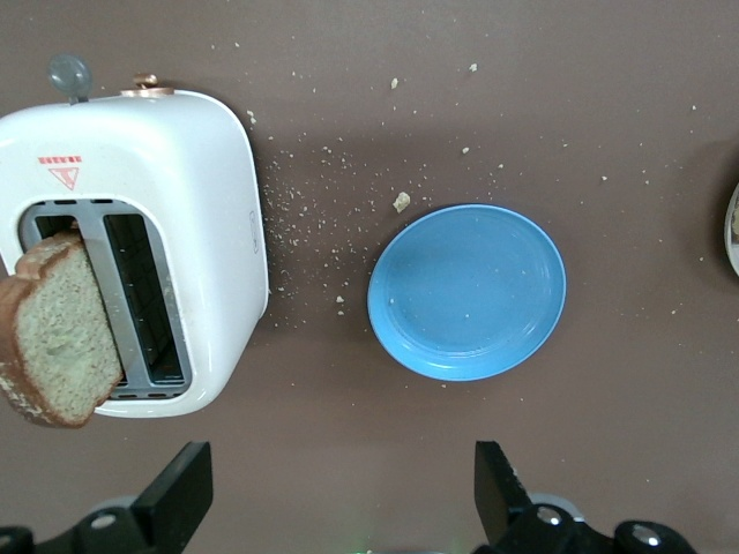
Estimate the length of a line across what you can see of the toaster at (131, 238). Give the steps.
Physical span ≈ 22.0 cm
Endpoints: (113, 97), (154, 415)
Apparent span = √((154 - 113)² + (415 - 97)²) = 321 px
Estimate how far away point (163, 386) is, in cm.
32.5
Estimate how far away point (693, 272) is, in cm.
46.3
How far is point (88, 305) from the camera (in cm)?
28.5
